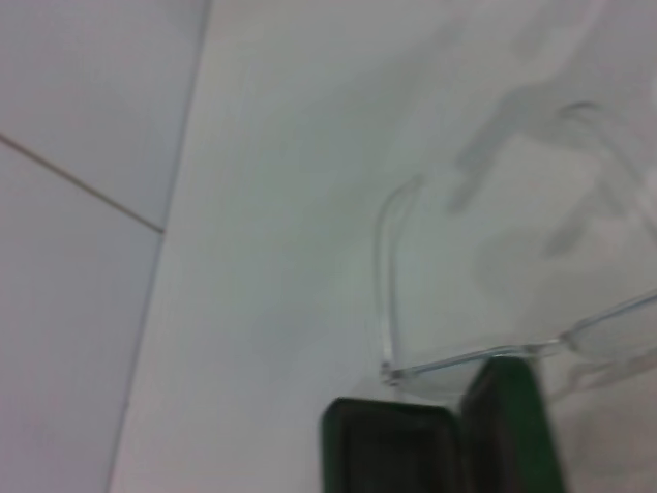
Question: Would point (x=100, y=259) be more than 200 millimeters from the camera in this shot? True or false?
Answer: True

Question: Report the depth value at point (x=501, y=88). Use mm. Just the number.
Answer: 367

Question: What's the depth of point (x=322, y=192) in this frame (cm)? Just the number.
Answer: 41.8

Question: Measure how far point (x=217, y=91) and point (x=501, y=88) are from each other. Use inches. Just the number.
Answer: 10.7

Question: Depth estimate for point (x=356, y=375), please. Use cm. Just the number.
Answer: 33.9

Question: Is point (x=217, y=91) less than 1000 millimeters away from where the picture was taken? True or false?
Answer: True

